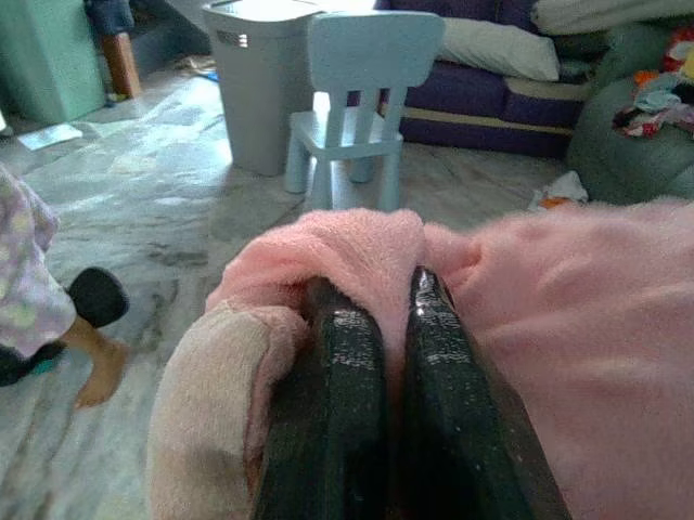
**Checking: how far is the point at 568,342 from the point at 162,329? I need it in centimeters.**
Approximately 115.0 centimetres.

**Quick one: depth of the point at 574,367? I need it in centimeters.**
Approximately 8.6 centimetres.

**Check the photo: how much farther is the point at 40,494 than the point at 568,342? I need it in centimeters.**
Approximately 73.0 centimetres.

**Which one's nearer, the point at 162,329 or the point at 313,248?**
The point at 313,248.

**Estimate the distance between the camera and the point at 373,36. I need it in centimeters.**
Approximately 108.8 centimetres.

